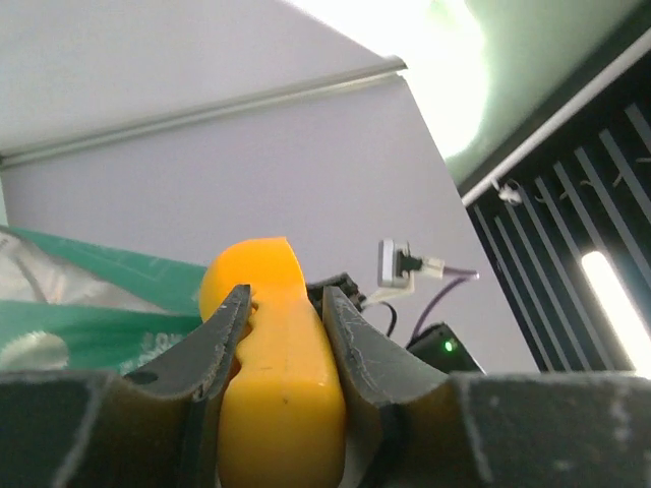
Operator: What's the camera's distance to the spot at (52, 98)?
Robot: It's 793 millimeters away.
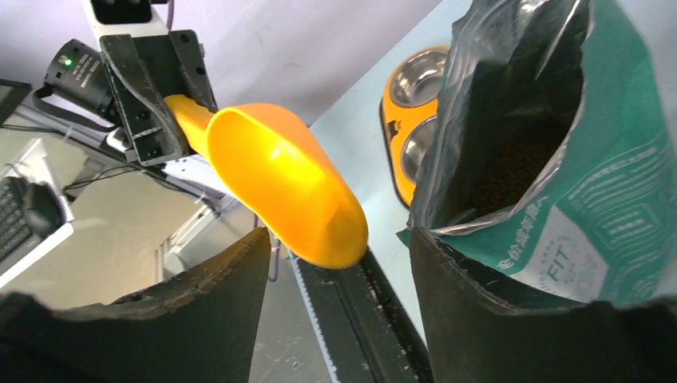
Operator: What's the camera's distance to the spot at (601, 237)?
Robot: It's 213 millimeters away.
